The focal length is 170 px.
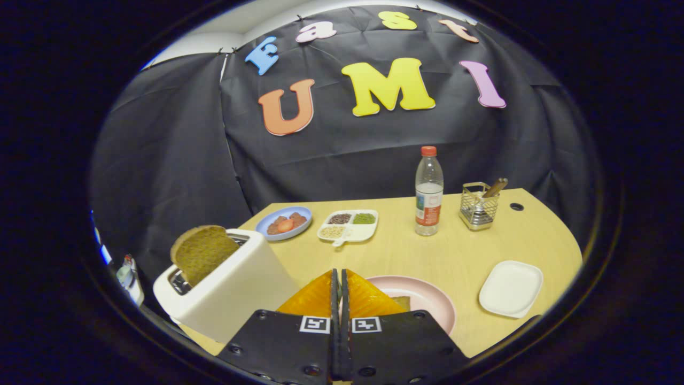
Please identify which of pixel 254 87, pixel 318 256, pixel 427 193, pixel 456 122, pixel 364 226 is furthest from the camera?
pixel 254 87

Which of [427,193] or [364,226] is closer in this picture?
[427,193]

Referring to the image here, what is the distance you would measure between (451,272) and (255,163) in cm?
97.2

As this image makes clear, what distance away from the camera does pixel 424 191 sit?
0.346 metres

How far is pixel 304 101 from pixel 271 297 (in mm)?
841

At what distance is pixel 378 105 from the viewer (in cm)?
62.7

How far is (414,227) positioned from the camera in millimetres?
433

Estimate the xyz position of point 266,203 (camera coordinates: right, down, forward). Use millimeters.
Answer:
(-457, 48, 902)

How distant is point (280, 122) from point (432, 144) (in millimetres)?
715

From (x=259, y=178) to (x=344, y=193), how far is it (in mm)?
486

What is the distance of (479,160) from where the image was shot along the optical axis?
591 mm

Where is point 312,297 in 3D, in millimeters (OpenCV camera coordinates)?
(-22, 75, 91)

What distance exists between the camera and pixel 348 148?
2.374 feet

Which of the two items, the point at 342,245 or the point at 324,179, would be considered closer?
the point at 342,245

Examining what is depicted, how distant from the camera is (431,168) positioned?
325 mm

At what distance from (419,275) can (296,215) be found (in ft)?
1.492

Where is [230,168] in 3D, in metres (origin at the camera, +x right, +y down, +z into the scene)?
(-0.685, -0.187, 0.827)

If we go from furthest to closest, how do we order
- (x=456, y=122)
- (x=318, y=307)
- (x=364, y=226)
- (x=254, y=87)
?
1. (x=254, y=87)
2. (x=456, y=122)
3. (x=364, y=226)
4. (x=318, y=307)

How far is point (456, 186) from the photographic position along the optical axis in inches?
26.43

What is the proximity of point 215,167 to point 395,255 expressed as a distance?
38.81 inches

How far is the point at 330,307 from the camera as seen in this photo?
0.261ft

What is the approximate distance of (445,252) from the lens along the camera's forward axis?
0.308m
